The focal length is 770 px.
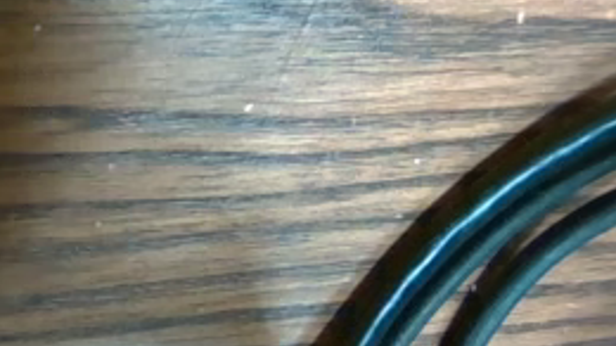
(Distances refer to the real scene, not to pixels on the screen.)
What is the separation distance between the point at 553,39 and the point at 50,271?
67mm

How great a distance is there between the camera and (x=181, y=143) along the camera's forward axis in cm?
8.8

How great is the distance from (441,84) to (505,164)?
1.5 cm

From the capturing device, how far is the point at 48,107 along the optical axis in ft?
0.264

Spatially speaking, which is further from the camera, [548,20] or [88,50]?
[548,20]

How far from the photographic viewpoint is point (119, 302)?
9.1 centimetres

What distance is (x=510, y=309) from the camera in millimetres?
112

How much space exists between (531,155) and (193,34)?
0.047 meters

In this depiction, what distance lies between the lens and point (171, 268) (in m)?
0.092

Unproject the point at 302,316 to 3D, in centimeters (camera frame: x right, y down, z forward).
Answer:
(-0.1, 1.8, 10.2)

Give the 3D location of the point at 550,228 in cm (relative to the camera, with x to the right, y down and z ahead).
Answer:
(3.1, 0.7, 11.2)

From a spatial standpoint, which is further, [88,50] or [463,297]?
[463,297]

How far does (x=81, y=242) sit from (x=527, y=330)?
0.212 feet

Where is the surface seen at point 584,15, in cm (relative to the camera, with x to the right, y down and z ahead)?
(3.2, -1.9, 10.3)

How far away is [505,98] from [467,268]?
22mm

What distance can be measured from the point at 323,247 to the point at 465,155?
0.021 metres

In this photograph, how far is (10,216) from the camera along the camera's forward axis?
83mm

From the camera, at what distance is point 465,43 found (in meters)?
0.098

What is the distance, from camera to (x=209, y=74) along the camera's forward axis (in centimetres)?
8.7

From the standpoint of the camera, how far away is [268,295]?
0.324 feet
